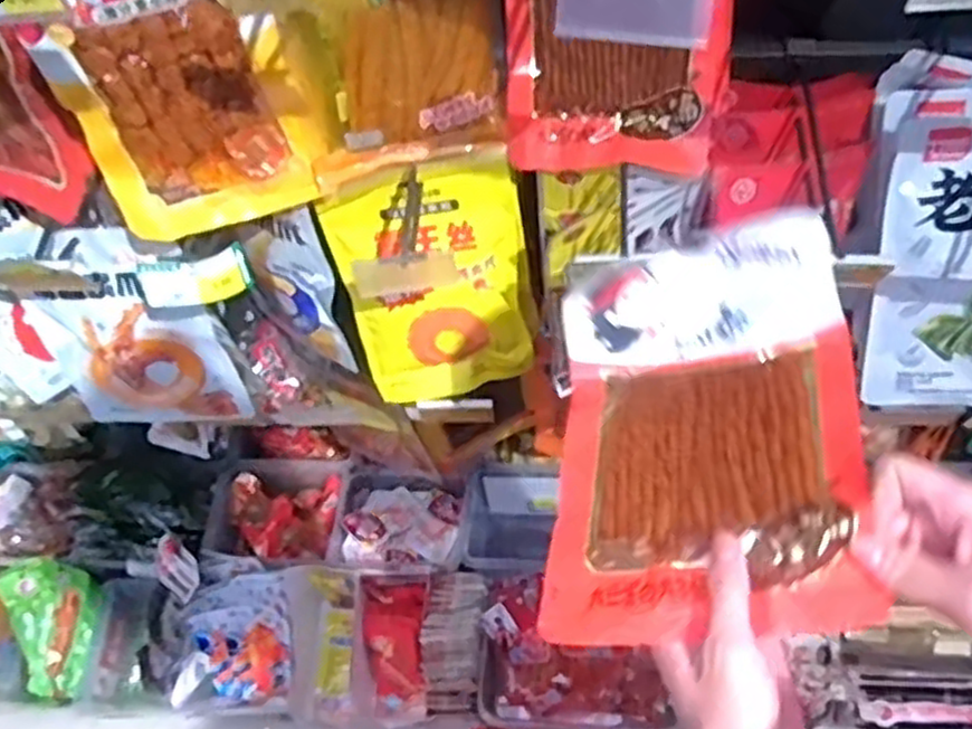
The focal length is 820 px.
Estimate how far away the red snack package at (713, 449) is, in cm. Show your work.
Endpoints: (782, 210), (780, 636)
Real size ≈ 25.0 cm
Apparent size = √((782 - 780)² + (636 - 210)²) = 426 px
Depth = focal length · real size / apparent size = 820 · 25.0 / 426 = 48.1 cm
